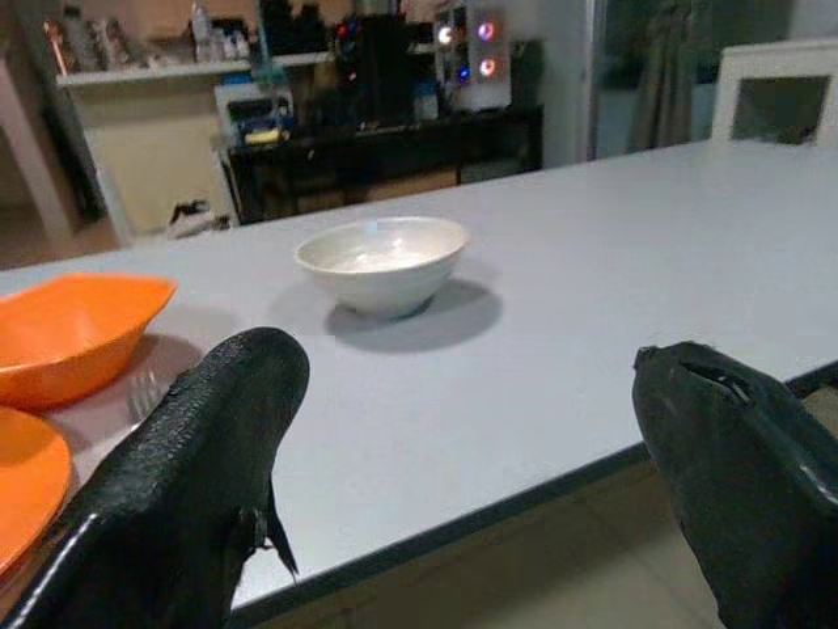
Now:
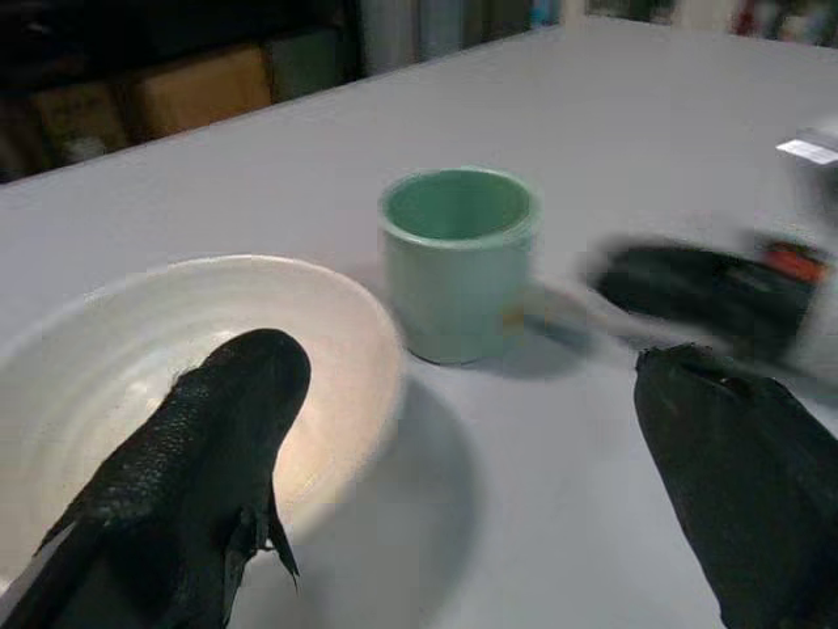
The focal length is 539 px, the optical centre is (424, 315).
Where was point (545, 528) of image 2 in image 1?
[563, 325]
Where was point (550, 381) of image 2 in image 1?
[589, 286]
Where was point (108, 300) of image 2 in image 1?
[372, 222]
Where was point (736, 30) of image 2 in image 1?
out of view
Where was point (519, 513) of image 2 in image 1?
[552, 321]
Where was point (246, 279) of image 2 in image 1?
[435, 219]
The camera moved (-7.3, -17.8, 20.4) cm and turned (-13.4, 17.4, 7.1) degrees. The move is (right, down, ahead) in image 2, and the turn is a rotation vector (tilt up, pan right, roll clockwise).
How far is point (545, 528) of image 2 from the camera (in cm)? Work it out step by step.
In image 1: (563, 325)
Lens distortion: small
Corrected for the turn = (563, 325) rotated by (13.4, -17.4, -7.1) degrees = (390, 191)
Shift in y = 191 - 528 = -337 px
Pixels from centre = 191 - 315 = -124 px
Depth = (focal length * move down - pixels from centre * move ahead) / shift = (539 * (-17.8) - (-124) * 20.4) / (-337) = (-9594.2 - (-2529.6)) / (-337) = -7064.6 / (-337) = 21.0 cm
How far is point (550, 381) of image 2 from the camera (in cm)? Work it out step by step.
In image 1: (589, 286)
Lens distortion: small
Corrected for the turn = (589, 286) rotated by (13.4, -17.4, -7.1) degrees = (411, 149)
Shift in y = 149 - 381 = -232 px
Pixels from centre = 149 - 315 = -166 px
Depth = (focal length * move down - pixels from centre * move ahead) / shift = (539 * (-17.8) - (-166) * 20.4) / (-232) = (-9594.2 - (-3386.4)) / (-232) = -6207.8 / (-232) = 26.8 cm
